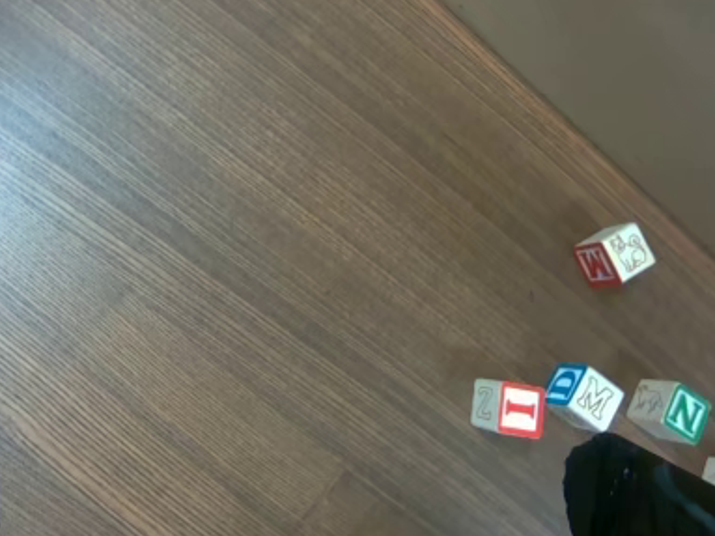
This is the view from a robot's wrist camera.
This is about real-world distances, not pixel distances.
The point at [527, 17] to the point at [407, 516], how far? No need to be exact. Approx. 321 mm.
How far from the point at [680, 479] is the point at [280, 118]? No need to be exact. Approx. 331 mm.
How far is the point at [680, 49] away from the point at [400, 342]? No need to be exact. Approx. 232 mm.
Say the depth of the point at [223, 245]. No need to be exact. Approx. 356 mm.
What's the camera's distance to the point at [680, 479]? No need to be exact. Approx. 81 mm.
What's the camera depth reading for the point at [527, 17]? No need to be exact. Approx. 397 mm.
Depth reading at the point at [680, 49]? No need to be exact. Approx. 359 mm.
What's the camera depth reading for the point at [400, 342]? No need to be exact. Approx. 384 mm.
